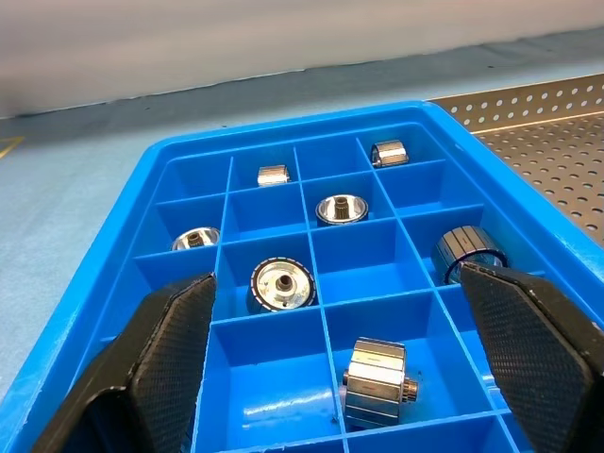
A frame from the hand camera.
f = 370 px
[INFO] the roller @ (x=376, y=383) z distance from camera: 0.149 meters.
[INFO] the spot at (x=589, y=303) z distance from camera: 0.144 meters.
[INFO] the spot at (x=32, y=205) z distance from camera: 0.420 meters.
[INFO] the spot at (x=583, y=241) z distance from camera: 0.156 meters.
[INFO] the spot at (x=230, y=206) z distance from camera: 0.260 meters.
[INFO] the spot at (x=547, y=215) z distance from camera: 0.172 meters.
